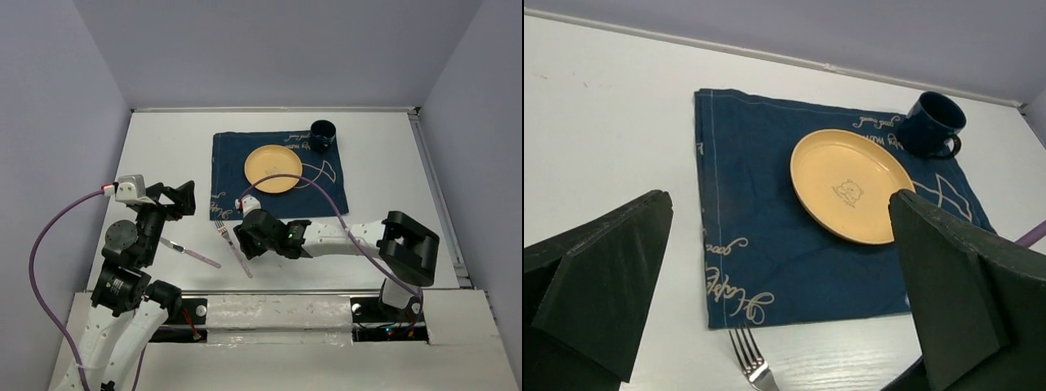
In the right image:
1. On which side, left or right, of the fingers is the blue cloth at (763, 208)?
That's left.
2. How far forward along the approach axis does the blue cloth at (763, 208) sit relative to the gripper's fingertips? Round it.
Around 7 inches forward.
